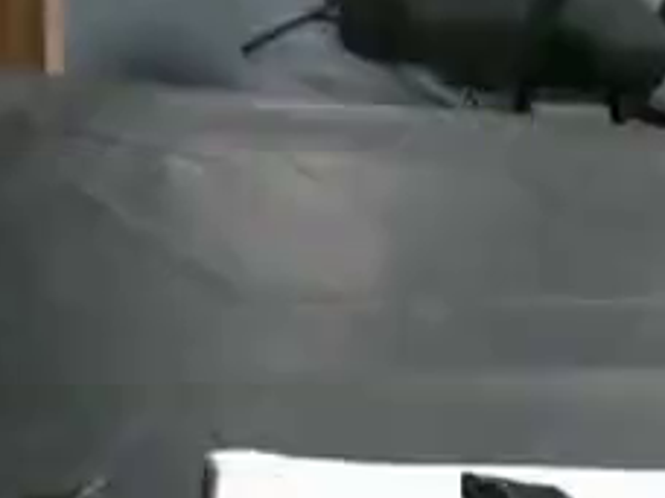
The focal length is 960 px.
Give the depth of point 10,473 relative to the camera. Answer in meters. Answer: Around 0.233 meters
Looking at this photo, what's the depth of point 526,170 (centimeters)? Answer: Around 40.2 centimeters
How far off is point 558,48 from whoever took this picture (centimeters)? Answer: Around 150.8 centimeters
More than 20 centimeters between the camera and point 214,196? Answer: Yes
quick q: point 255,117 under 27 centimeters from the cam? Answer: No
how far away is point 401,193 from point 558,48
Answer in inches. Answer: Around 47.8 inches
